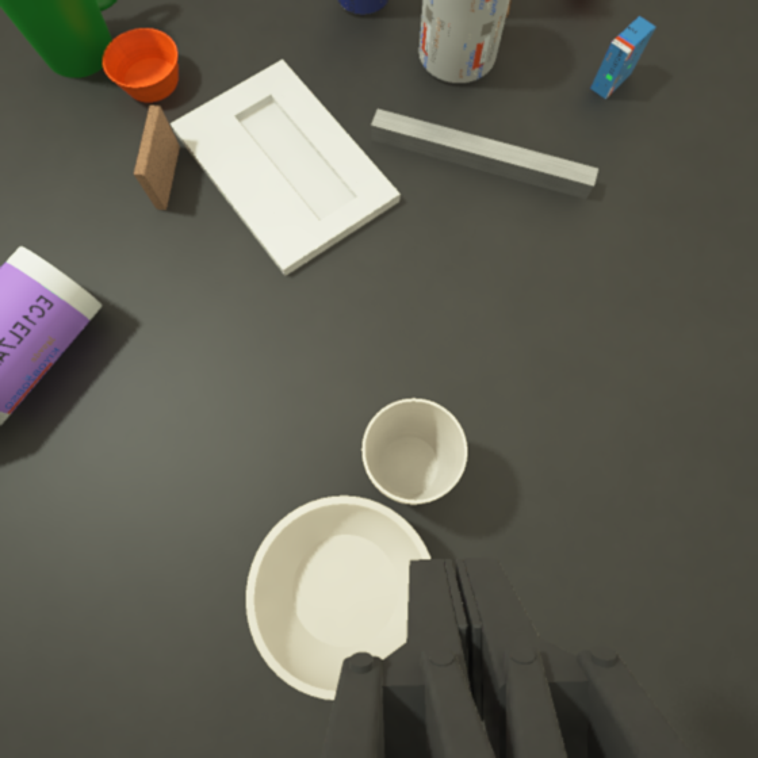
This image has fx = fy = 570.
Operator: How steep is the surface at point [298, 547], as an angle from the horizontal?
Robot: 50 deg
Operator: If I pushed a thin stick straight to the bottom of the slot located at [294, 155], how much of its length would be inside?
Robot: 8 millimetres
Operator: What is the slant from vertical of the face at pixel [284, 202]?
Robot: 90 deg
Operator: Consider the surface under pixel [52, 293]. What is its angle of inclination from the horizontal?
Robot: 41 deg
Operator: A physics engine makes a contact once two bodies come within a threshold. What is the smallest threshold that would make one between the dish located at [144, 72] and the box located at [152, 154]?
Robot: 45 millimetres
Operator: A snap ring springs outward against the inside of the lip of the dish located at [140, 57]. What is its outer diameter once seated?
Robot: 65 millimetres
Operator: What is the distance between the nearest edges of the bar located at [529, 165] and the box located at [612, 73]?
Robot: 94 millimetres
